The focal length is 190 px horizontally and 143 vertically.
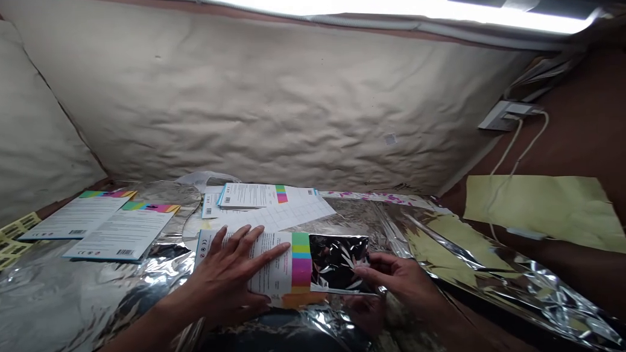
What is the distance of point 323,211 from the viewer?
1.929 ft

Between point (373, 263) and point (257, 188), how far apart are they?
0.420 m

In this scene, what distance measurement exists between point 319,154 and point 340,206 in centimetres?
24.1

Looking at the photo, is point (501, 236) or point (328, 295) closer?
point (328, 295)

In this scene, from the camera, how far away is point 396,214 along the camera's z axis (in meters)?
0.651

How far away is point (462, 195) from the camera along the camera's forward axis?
749 millimetres

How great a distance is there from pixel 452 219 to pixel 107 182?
3.752 ft

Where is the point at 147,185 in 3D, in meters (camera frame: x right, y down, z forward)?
(-0.532, 0.038, 0.534)

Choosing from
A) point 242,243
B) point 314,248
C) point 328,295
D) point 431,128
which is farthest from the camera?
point 431,128

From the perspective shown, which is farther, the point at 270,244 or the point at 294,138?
the point at 294,138

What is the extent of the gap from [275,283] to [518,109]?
74.5 cm

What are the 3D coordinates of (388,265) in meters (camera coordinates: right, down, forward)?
(0.126, 0.203, 0.335)

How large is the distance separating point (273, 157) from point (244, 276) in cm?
42.6

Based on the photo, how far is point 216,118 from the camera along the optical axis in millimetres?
469

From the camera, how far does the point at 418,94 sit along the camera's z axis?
0.515 metres

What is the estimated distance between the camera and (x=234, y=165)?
0.577 meters

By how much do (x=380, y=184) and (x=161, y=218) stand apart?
71.7 cm

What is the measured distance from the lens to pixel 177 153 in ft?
1.697

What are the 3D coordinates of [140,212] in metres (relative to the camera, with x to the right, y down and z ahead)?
(-0.444, 0.124, 0.416)

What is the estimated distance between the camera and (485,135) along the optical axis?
0.642 metres

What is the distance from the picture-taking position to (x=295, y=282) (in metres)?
0.380

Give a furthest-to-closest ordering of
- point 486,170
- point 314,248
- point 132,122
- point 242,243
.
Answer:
1. point 486,170
2. point 132,122
3. point 314,248
4. point 242,243
